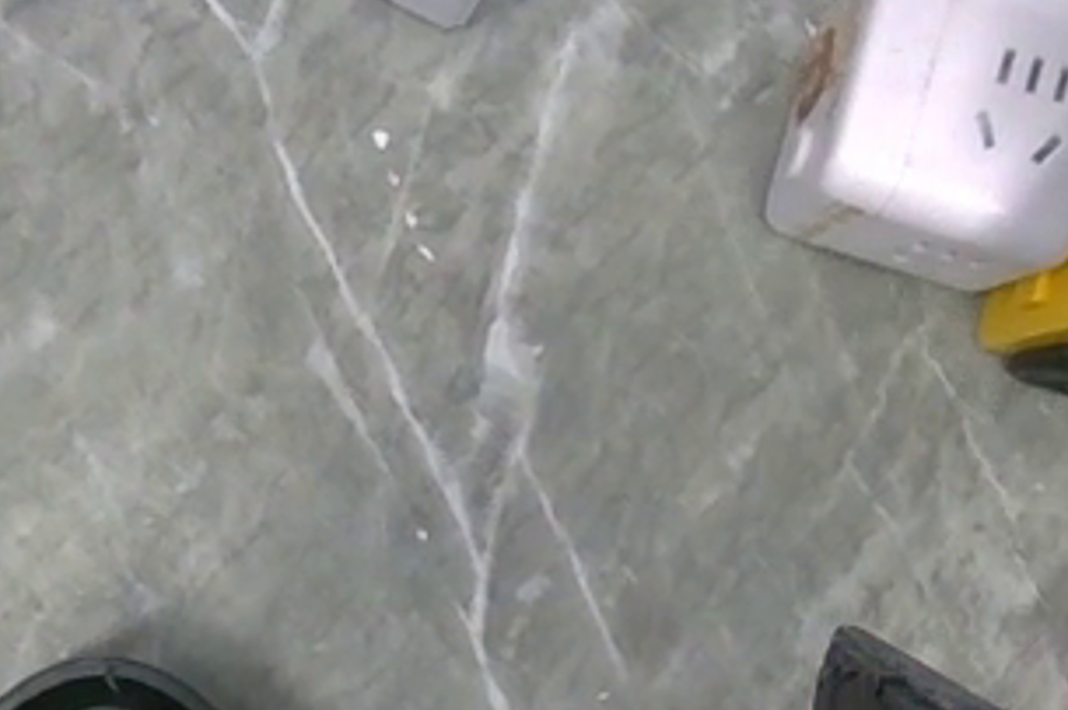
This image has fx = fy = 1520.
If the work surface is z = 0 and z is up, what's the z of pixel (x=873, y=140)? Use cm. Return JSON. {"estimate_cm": 6}
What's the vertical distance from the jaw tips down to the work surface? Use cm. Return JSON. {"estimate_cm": 21}
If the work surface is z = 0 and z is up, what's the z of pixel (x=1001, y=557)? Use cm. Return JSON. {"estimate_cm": 0}
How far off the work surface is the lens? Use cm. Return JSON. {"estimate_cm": 36}
